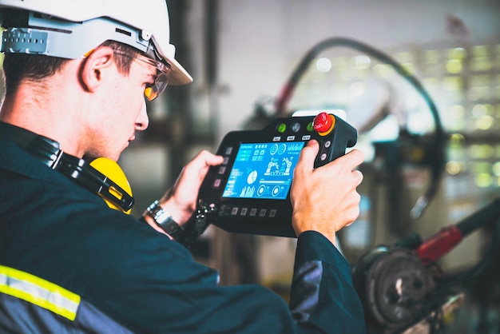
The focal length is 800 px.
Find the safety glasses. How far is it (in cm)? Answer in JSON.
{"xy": [158, 77], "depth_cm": 132.1}
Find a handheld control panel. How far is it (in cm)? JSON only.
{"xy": [267, 172], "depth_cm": 135.6}
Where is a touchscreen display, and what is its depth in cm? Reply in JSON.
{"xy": [263, 170], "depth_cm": 136.5}
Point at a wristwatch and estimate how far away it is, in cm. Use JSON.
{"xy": [164, 220], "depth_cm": 145.6}
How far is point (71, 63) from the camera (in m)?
1.177
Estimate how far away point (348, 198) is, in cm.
124.1
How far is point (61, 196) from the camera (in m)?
1.084
